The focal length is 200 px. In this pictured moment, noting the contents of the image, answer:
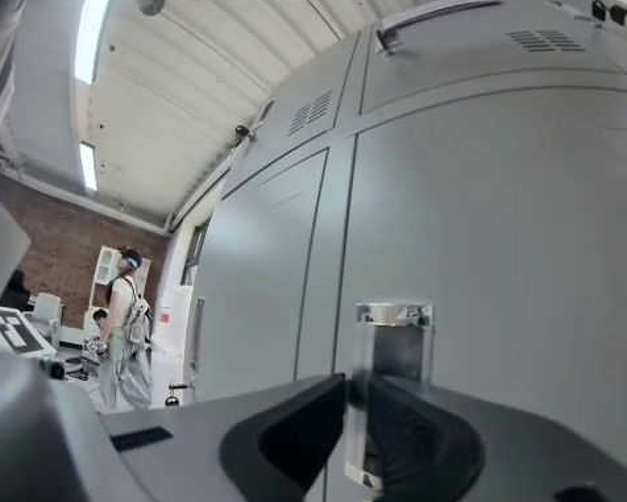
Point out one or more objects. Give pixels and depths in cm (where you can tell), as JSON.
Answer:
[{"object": "chrome recessed handle", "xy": [397, 332], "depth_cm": 9.5}, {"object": "smooth grey locker door", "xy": [552, 268]}]

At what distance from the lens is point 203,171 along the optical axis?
2.58 metres

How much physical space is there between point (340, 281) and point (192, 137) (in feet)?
8.79

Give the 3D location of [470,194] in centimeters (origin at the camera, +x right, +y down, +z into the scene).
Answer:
(7.9, -3.2, 8.2)

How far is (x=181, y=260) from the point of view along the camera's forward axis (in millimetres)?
3239

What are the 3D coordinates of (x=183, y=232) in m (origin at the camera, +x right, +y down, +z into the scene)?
(-2.283, -0.360, 3.340)

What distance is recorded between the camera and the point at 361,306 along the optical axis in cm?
10.4

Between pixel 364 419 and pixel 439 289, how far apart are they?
0.09m

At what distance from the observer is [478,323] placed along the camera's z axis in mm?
61

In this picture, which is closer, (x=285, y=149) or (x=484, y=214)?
(x=484, y=214)

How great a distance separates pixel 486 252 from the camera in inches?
2.70

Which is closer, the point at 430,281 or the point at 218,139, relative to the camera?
the point at 430,281

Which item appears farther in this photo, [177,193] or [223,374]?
[177,193]

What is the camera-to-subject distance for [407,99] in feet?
0.46

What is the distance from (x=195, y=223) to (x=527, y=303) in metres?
4.03

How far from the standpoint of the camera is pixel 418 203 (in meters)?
0.10

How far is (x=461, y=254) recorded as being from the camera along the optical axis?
7.6cm

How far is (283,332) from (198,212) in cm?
348.3
